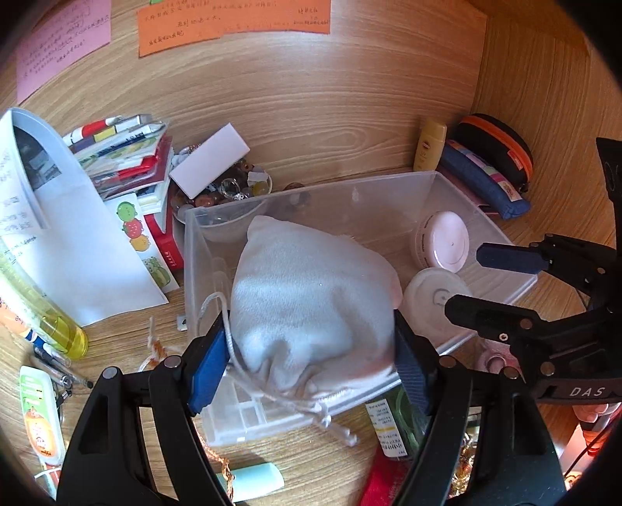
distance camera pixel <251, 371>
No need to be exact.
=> 3 in from the camera.
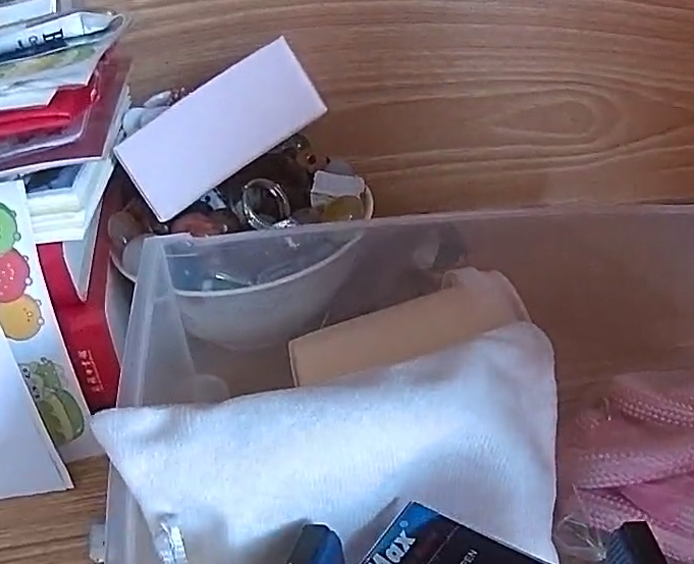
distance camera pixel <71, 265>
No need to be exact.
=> 8 in from the camera.
